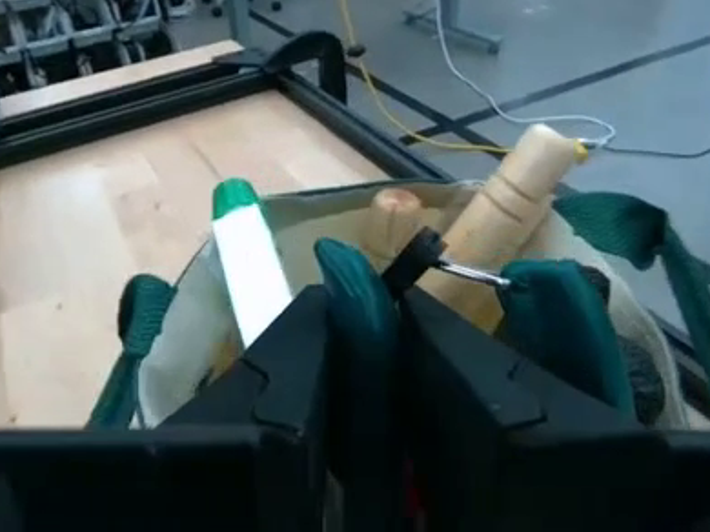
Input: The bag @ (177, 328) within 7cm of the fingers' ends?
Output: Yes.
